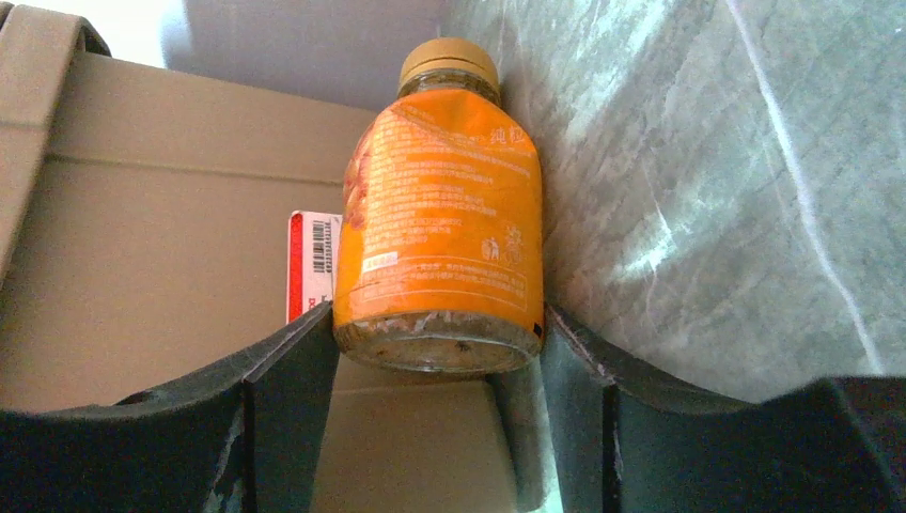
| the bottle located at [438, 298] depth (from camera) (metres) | 0.118 |
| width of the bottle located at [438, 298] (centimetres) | 6.1 |
